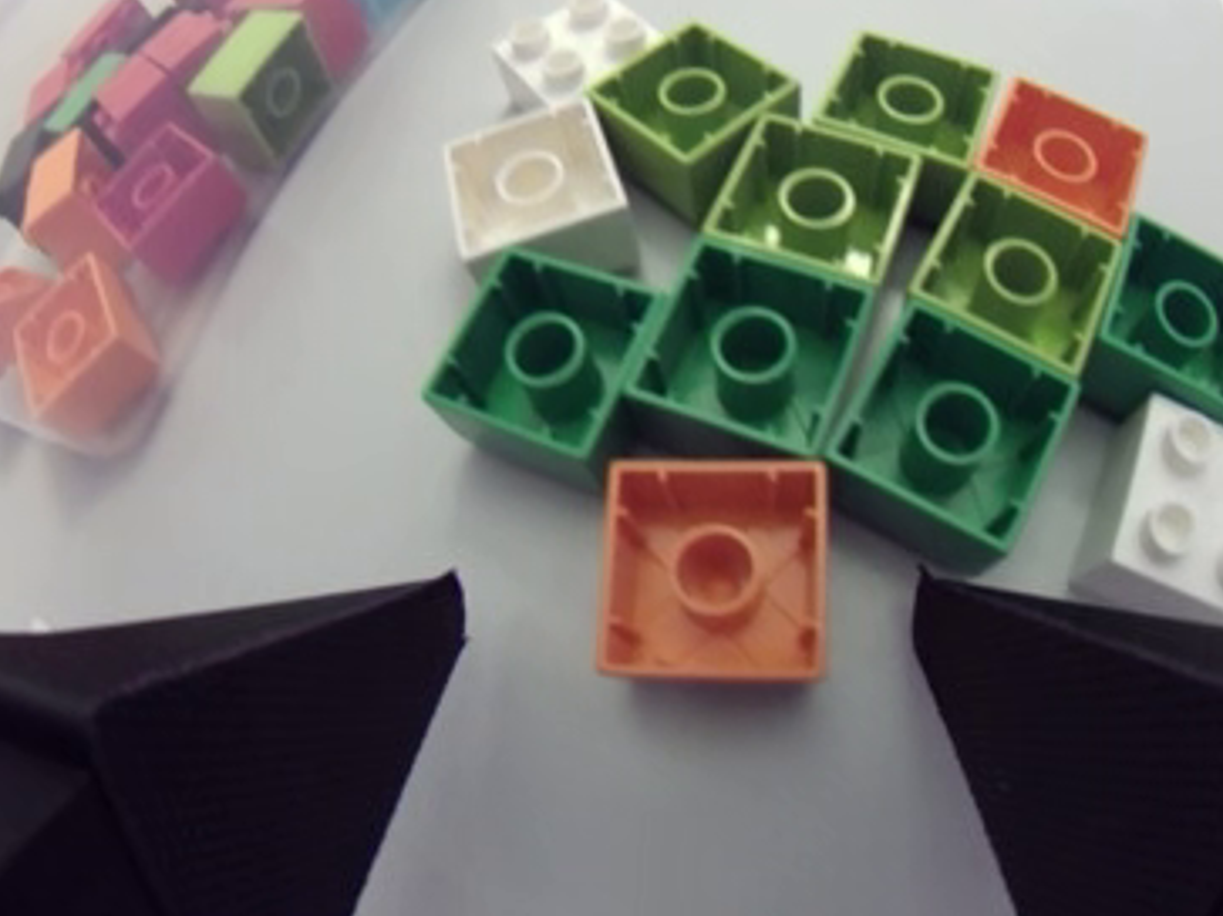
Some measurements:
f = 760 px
### Not the length, the width: how wide is the orange duplo brick located at (712, 523)? Tell me briefly.
About 0.031 m.

### How far does the camera sit from the orange duplo brick located at (712, 523)? Tell me briefly.
The orange duplo brick located at (712, 523) sits about 0.113 m away.

